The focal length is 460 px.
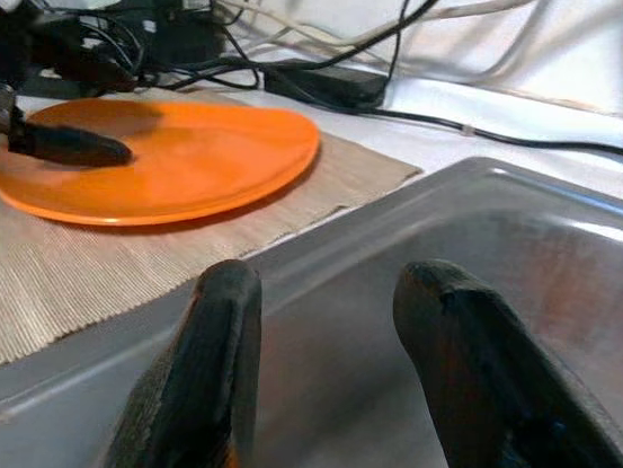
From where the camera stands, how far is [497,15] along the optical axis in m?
0.40

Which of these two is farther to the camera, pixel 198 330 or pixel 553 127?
pixel 553 127

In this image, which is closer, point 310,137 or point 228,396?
point 228,396

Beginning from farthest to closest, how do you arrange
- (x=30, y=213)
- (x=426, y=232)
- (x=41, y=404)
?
1. (x=426, y=232)
2. (x=30, y=213)
3. (x=41, y=404)

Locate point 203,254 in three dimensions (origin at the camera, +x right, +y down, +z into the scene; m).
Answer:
(-0.056, 0.010, 0.234)

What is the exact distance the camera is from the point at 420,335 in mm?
90

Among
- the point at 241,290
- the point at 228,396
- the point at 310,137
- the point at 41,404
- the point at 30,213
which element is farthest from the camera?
the point at 310,137

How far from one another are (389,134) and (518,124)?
0.365 ft

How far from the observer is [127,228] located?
0.822ft

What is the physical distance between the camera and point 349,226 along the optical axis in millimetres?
272

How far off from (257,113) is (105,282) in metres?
0.24

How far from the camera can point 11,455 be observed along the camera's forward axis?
0.13 m

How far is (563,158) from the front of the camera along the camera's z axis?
377 millimetres

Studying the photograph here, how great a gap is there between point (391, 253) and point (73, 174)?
0.704 ft

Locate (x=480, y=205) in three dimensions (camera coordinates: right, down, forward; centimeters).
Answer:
(11.3, -1.9, 31.0)

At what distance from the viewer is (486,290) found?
81 mm

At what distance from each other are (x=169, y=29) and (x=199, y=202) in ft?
1.34

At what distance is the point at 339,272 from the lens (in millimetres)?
241

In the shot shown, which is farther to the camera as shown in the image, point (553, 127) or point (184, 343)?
point (553, 127)

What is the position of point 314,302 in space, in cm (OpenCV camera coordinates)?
(0.1, 3.5, 23.2)

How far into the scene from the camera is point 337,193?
307 mm

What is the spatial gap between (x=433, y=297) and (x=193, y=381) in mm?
45

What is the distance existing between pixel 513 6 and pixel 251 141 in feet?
0.77
